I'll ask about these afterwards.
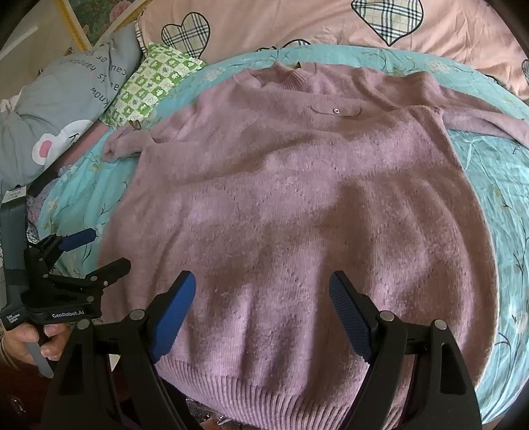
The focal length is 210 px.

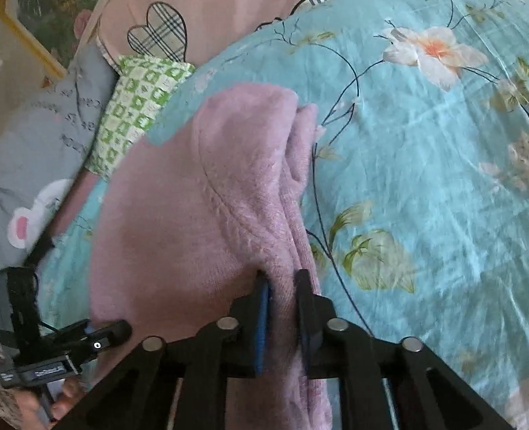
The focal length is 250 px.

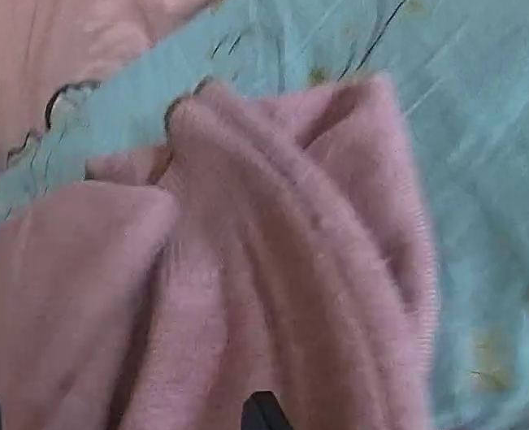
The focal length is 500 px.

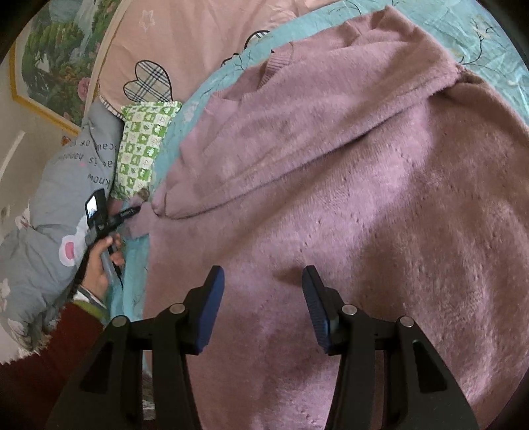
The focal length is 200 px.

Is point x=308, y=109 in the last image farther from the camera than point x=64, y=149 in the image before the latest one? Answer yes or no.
No
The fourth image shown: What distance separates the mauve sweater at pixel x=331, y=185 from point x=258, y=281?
0.080 m
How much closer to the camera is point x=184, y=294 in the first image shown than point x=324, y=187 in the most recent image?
0.035 m
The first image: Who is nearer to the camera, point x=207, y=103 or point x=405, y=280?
Point x=405, y=280
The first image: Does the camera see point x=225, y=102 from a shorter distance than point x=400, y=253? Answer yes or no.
No
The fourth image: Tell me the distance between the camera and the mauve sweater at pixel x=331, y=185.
0.123 m
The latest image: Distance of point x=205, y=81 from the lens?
0.415 m
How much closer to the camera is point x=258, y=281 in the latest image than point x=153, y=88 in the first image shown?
0.345 m
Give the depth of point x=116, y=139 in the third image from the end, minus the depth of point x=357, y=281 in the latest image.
0.389 m
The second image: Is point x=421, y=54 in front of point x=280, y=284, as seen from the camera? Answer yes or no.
No
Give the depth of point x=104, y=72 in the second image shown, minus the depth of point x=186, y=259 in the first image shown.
0.314 m
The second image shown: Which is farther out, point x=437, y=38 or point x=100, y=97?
Point x=100, y=97
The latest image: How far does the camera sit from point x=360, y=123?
0.124 m
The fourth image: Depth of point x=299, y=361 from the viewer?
0.097 m
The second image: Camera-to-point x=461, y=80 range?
0.134 m
